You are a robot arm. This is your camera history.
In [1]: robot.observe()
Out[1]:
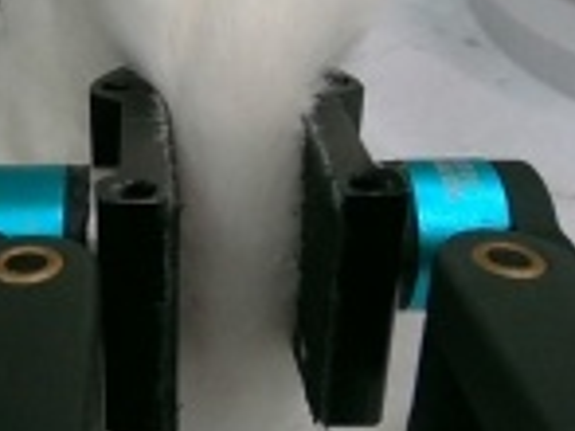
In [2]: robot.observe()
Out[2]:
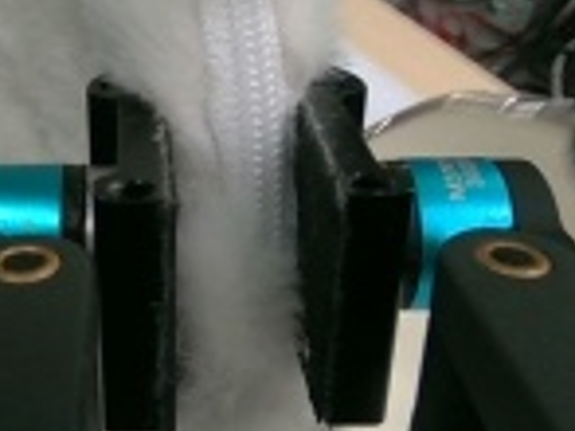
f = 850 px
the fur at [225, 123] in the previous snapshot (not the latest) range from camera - 10 centimeters.
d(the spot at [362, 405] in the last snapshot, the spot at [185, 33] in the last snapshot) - 5 centimeters.
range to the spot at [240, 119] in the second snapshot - 10 centimeters.
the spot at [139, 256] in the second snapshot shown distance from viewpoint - 8 centimeters.
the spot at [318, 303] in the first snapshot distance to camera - 10 centimeters.
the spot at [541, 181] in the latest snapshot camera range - 10 centimeters.
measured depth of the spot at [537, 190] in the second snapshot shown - 10 centimeters.
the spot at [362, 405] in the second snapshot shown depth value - 10 centimeters.
